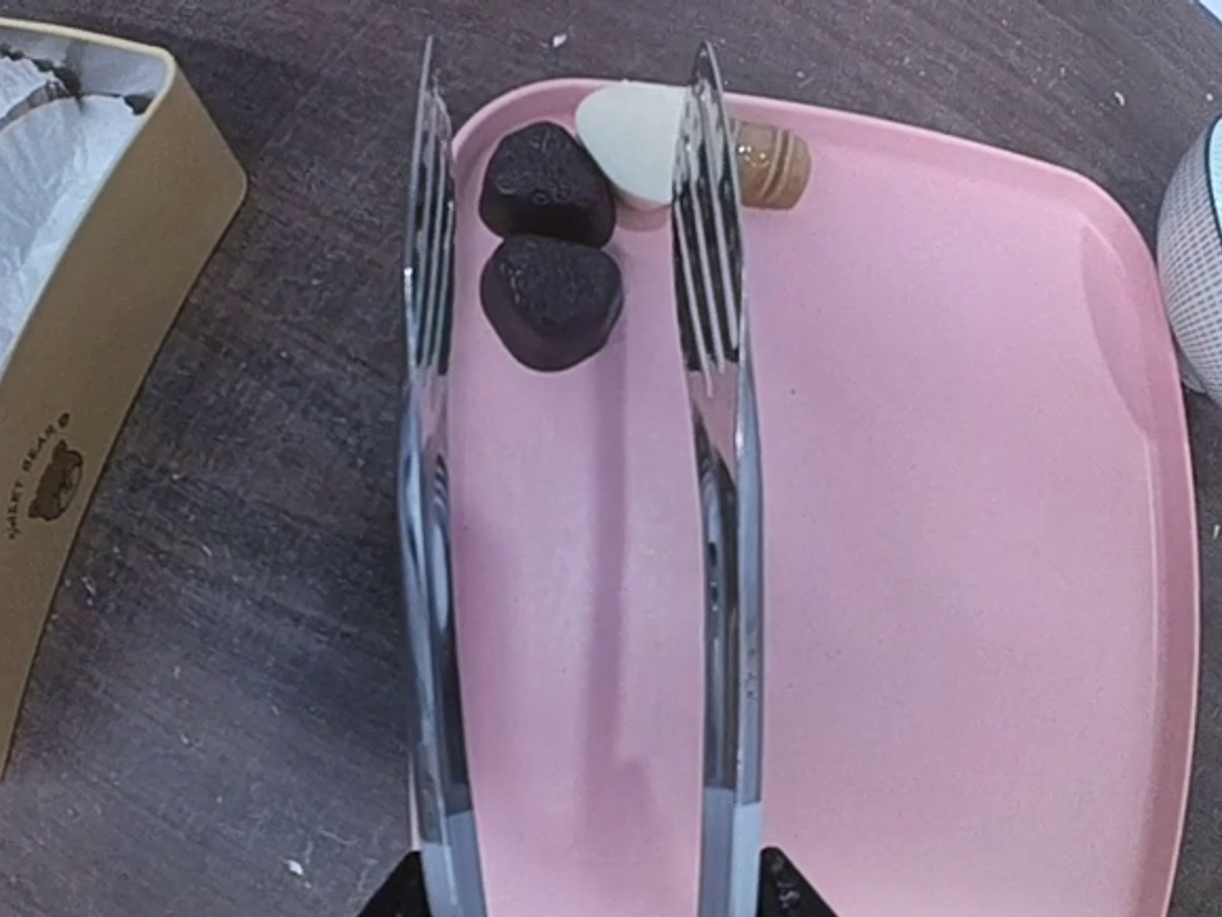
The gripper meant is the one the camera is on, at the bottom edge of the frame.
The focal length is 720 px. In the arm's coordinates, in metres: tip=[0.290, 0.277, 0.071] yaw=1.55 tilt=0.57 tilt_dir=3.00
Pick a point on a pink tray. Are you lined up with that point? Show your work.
Pink tray: at (953, 591)
Where the gripper would land: (574, 786)
Gap right in the image ≈ 0.097 m
Gap up in the image ≈ 0.041 m
Image right, in the arm's axes = (cos(yaw), sin(yaw)) = (cos(1.55), sin(1.55)) = (0.021, 1.000)
Image up, in the arm's axes = (-sin(yaw), cos(yaw)) = (-1.000, 0.021)
Move = gap right × image right + gap up × image up = 0.097 × (0.021, 1.000) + 0.041 × (-1.000, 0.021) = (-0.039, 0.098) m
Goal = tip + move = (0.290, 0.277) + (-0.039, 0.098) = (0.251, 0.375) m
Distance to move = √((-0.039)² + 0.098²) = 0.105 m
Lined up (within 0.02 m)? 0.105 ≥ 0.02, so no
